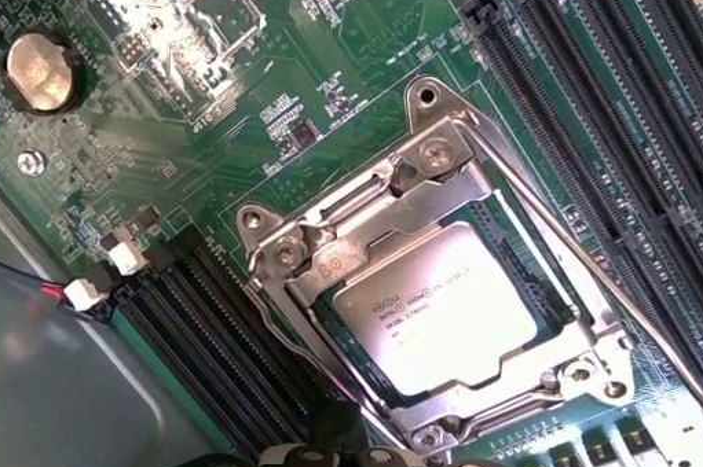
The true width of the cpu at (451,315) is 43 millimetres.
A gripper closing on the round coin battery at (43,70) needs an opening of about 21 millimetres.
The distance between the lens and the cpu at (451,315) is 143 millimetres.
